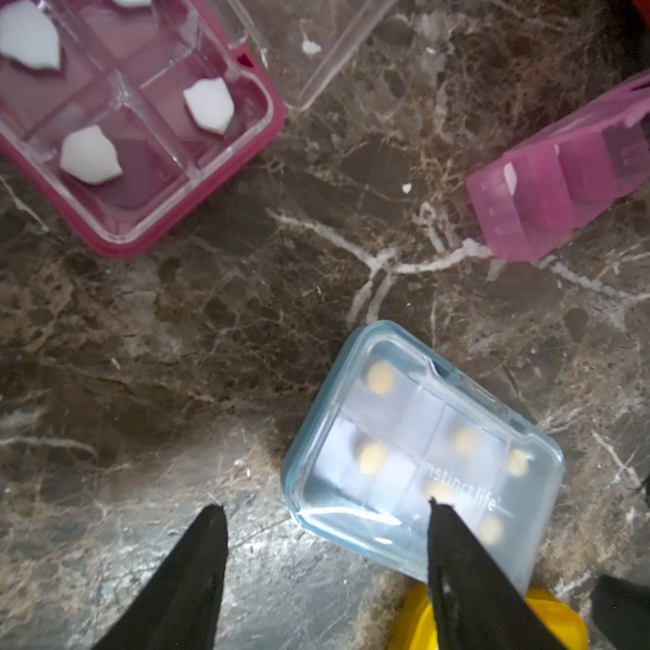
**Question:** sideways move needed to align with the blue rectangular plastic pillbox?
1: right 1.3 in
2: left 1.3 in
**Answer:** 1

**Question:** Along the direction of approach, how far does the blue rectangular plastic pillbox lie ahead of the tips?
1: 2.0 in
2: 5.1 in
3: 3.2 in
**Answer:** 1

